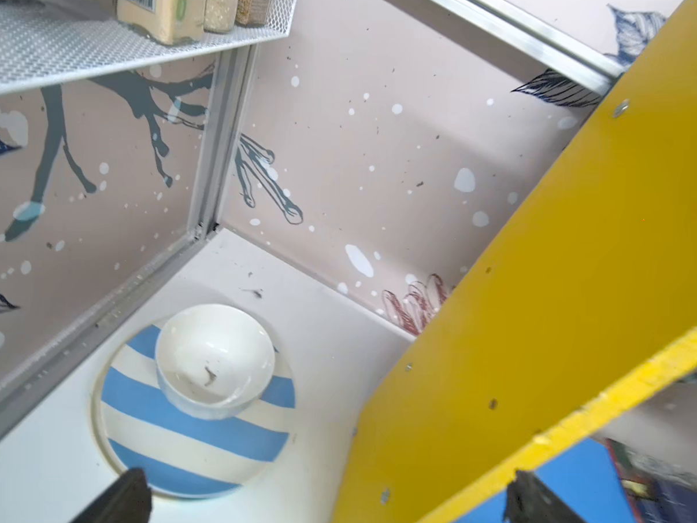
what is distance of the striped plate located at (x=199, y=458) to the camera
Report lengths in inches.
Approximately 15.2 in.

Looking at this frame, should the TCP go left to align with the striped plate located at (x=199, y=458)?
Yes.

